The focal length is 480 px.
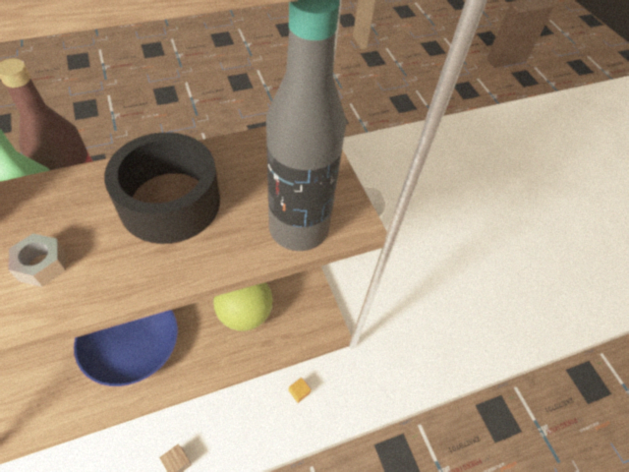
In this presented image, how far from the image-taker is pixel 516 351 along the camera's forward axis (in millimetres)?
719

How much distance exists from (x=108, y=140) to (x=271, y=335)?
1.80 metres

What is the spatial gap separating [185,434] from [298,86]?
1.637 feet

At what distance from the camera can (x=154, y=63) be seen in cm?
248.2

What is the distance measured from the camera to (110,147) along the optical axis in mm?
2138

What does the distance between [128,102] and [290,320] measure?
1972 millimetres

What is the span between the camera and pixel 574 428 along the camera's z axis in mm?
1586

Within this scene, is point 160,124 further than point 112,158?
Yes

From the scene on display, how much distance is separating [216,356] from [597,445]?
4.843 ft

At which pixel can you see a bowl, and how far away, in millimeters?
[127,350], 662 millimeters

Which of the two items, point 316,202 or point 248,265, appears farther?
point 248,265

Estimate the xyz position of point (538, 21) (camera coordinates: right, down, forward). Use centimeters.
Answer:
(115.6, -111.0, 247.0)

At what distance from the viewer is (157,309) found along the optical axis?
420 mm

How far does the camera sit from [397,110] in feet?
7.88

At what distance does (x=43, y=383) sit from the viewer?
0.64 metres

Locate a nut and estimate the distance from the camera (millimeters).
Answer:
[32,251], 425 millimeters

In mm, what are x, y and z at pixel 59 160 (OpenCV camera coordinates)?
(-339, -100, 636)

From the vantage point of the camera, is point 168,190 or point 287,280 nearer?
point 168,190

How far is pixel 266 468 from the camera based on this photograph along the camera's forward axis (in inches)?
23.99

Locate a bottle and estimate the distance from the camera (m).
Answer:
(306,130), 0.332 m

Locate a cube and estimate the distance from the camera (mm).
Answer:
[299,389], 644 mm
